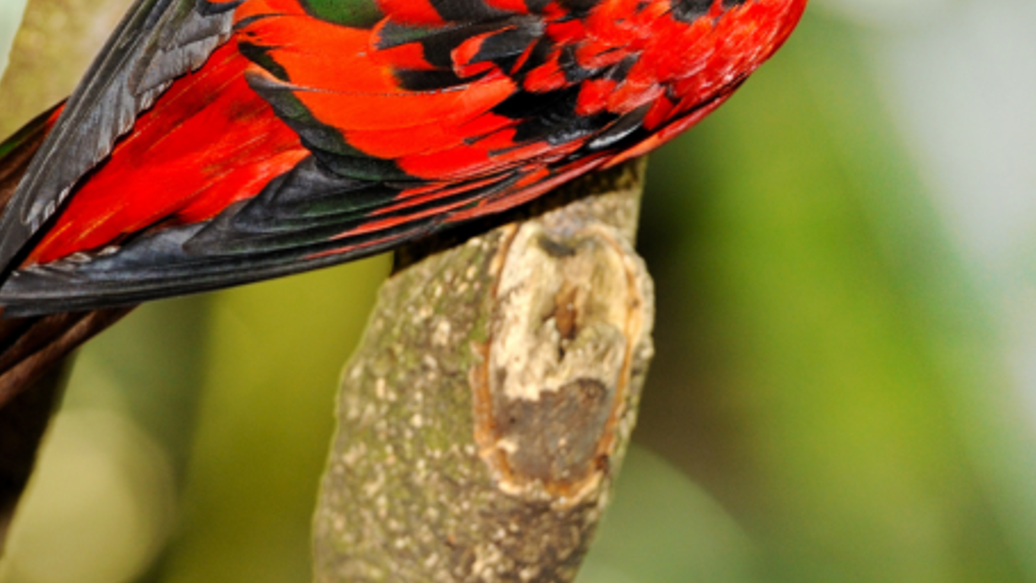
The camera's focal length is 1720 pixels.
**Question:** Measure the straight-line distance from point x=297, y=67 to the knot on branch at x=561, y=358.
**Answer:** 2.7 in

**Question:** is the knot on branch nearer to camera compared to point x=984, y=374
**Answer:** yes

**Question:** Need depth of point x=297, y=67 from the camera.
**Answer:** 11.2 in

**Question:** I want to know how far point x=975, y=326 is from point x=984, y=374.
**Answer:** 0.5 in

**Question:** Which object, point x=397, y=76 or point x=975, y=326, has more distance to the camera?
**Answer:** point x=975, y=326

